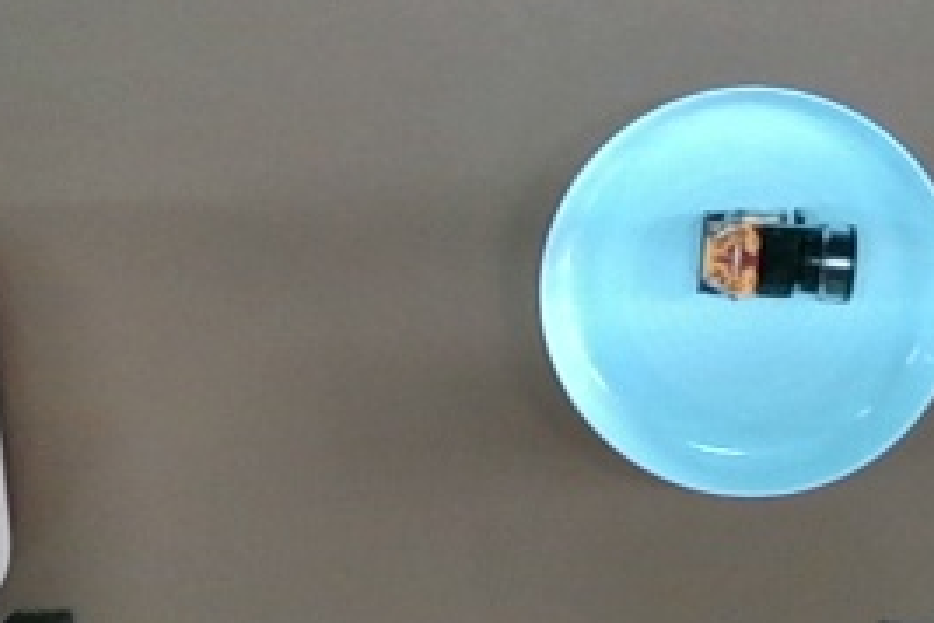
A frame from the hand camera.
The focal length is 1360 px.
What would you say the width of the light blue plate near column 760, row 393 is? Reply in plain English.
For the light blue plate near column 760, row 393, the width is 18.3 cm.
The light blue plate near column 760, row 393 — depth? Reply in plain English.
The light blue plate near column 760, row 393 sits 60.8 cm from the camera.
